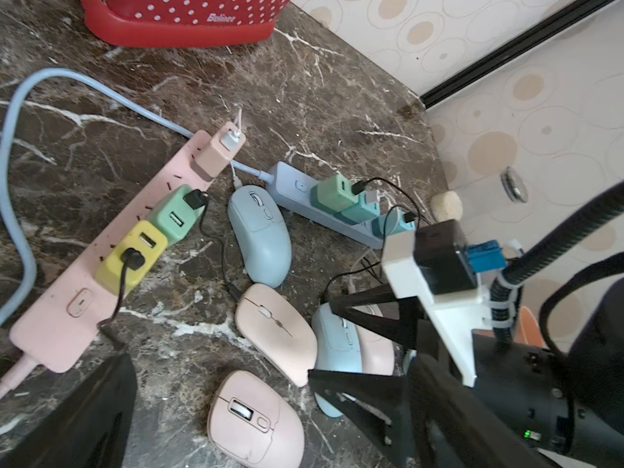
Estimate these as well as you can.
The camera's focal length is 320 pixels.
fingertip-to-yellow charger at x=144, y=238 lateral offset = left 86 millimeters
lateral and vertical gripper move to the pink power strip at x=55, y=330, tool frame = left 140 millimeters; down 85 millimeters
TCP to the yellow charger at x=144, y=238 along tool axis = 126 millimeters
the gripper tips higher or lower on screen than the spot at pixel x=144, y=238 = lower
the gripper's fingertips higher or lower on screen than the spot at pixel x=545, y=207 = lower
